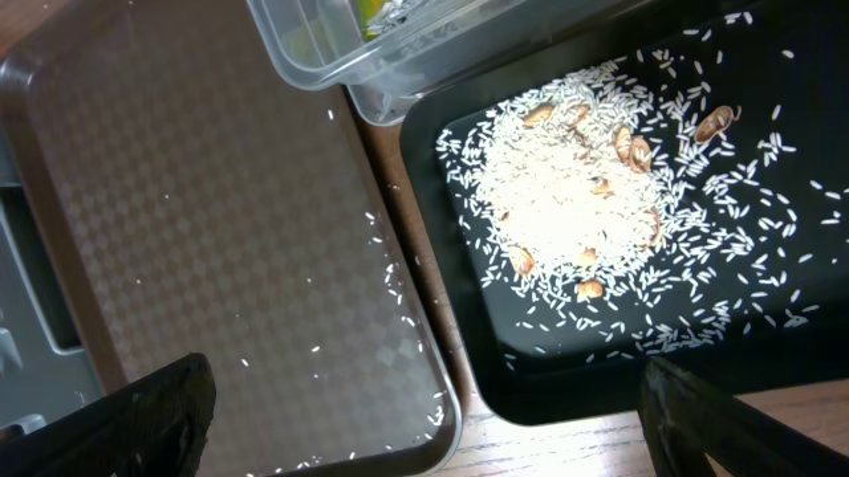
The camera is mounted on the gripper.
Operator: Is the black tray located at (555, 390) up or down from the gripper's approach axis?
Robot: down
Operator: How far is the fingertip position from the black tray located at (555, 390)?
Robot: about 19.0 cm
